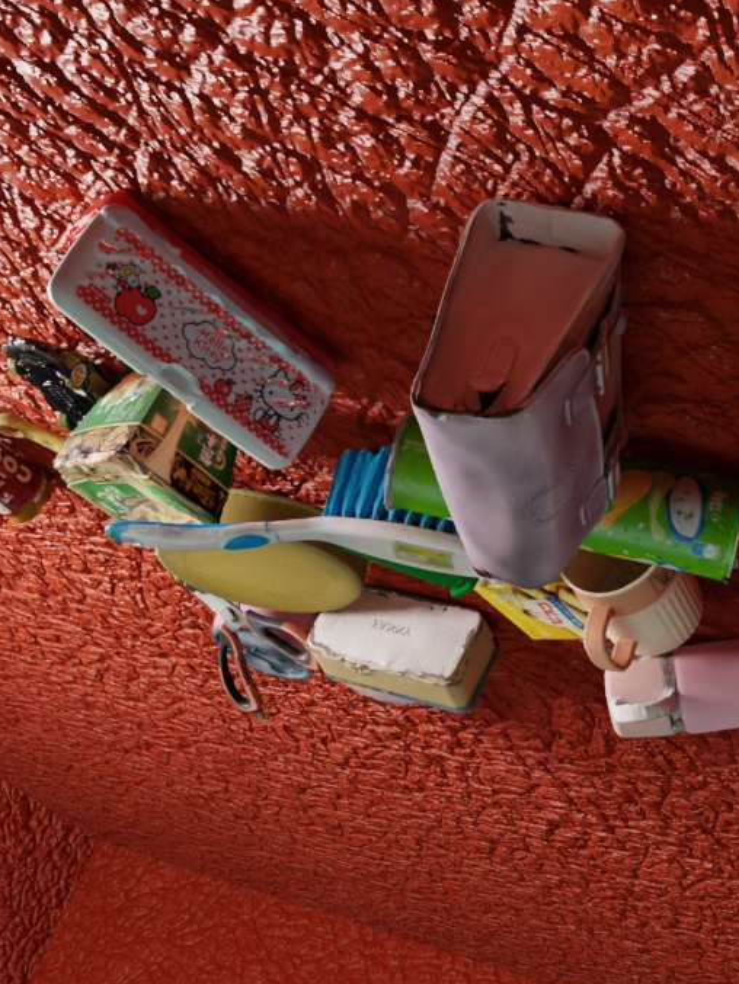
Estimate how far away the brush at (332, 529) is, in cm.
97.6
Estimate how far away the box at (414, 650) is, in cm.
126.3
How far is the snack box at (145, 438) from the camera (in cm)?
105.4
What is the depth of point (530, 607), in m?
1.086
